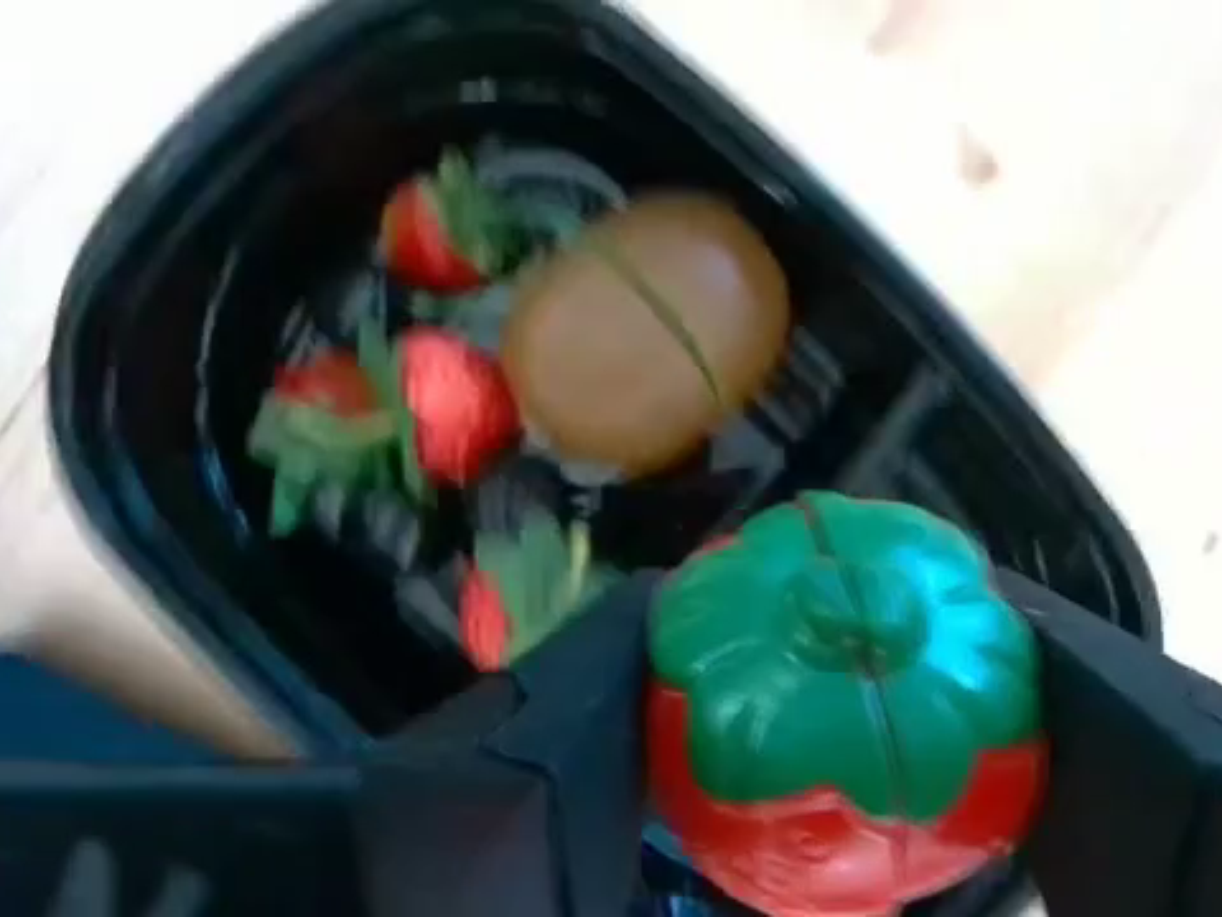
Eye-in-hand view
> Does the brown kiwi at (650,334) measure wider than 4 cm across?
Yes.
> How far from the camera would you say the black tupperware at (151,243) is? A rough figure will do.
Approx. 15 cm.
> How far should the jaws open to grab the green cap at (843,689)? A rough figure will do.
Approx. 4 cm.
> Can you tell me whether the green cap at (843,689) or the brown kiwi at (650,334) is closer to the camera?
The green cap.
